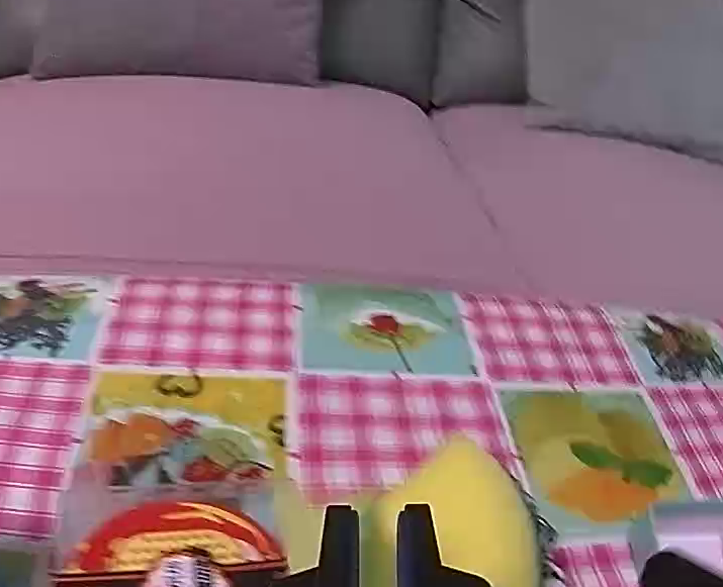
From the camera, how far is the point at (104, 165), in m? ~0.587 m
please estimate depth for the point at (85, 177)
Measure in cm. ~56.2 cm
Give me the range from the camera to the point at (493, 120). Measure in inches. ~35.9 in
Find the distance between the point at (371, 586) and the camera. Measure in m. ~0.135 m
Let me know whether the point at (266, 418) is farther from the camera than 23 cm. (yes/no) yes
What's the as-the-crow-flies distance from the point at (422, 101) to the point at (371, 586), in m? ~0.954 m
